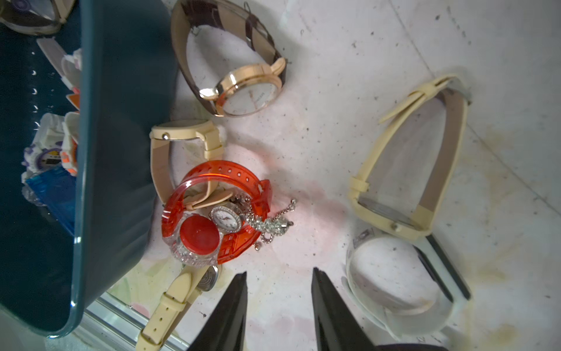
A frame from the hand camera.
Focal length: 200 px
Say whether the cream-strap watch seen at x=447, y=88 is left of the gripper. No.
How far should the fingers shift up or down, in the wrist frame, to be in line with the cream-strap watch seen at x=447, y=88 (metres)? 0.079 m up.
How far is the cream-strap watch seen at x=447, y=88 beyond where the jaws currently end, along the gripper axis (metres)? Approximately 0.042 m.
